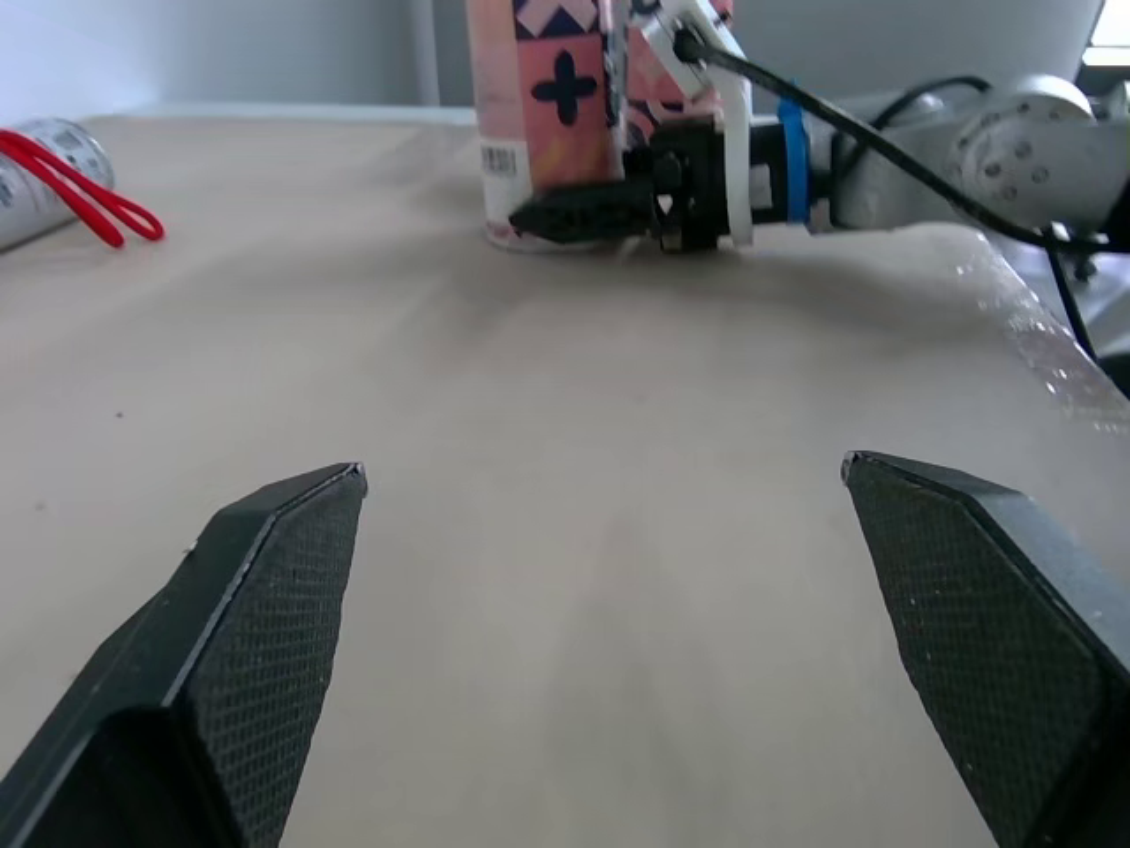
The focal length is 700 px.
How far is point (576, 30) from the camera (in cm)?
31.6
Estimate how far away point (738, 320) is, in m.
0.299
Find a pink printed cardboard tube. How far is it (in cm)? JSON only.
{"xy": [542, 101], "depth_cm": 32.9}
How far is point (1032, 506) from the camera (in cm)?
7.3
